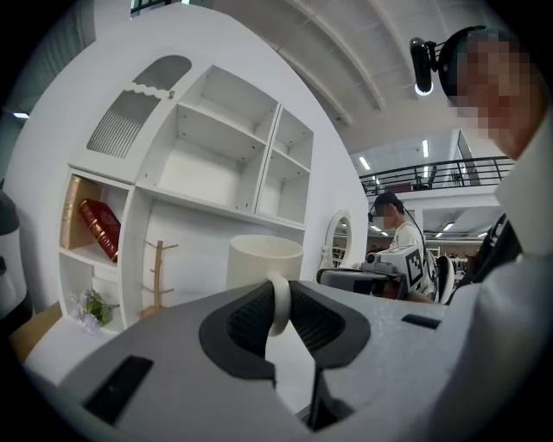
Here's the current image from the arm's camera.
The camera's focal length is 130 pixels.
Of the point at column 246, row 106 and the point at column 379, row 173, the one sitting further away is the point at column 379, row 173.
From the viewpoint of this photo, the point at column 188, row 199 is 35.2 centimetres away.
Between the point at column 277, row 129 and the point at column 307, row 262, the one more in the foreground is the point at column 277, row 129.
